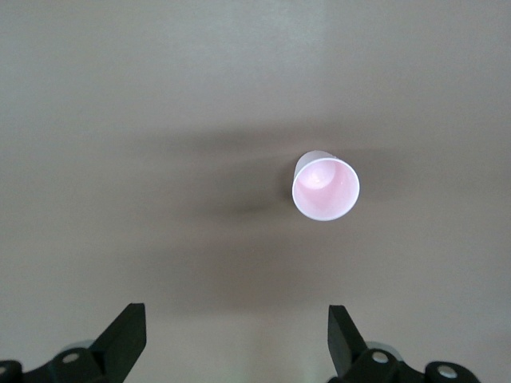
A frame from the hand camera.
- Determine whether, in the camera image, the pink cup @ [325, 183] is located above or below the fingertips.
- In the camera image, the pink cup @ [325, 183] is above the fingertips.
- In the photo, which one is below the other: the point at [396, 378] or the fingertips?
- The point at [396, 378] appears below the fingertips in the photo.
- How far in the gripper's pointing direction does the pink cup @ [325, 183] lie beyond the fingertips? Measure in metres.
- Around 0.275 m to go.
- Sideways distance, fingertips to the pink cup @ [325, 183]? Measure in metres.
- My estimate is 0.104 m to the right.
